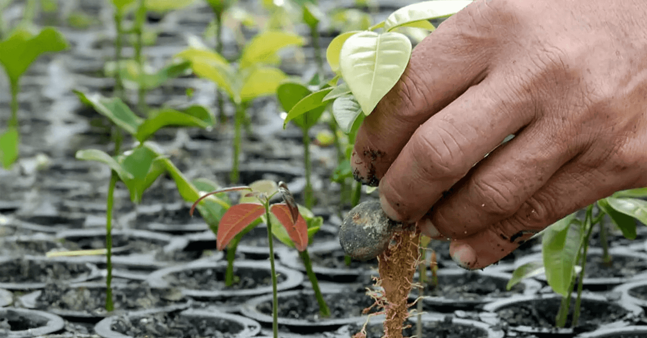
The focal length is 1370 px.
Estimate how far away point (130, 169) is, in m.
0.699
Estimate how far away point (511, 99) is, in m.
0.547
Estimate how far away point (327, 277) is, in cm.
78.8
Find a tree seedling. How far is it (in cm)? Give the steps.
Pixel: (243, 77)
Edges: (230, 180), (261, 33)
Span in pixels = √((261 − 230)² + (180 − 33)²) = 150 px
Actual span ≈ 9.6 cm
Distance = focal length × actual span ÷ span in pixels = 1370 × 9.6 ÷ 150 = 87.7 cm
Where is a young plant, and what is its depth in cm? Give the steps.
Pixel: (255, 211)
Edges: (245, 186), (277, 337)
Span in pixels = √((277 − 245)² + (337 − 186)²) = 154 px
Actual span ≈ 7.1 cm
Distance = focal length × actual span ÷ span in pixels = 1370 × 7.1 ÷ 154 = 63.2 cm
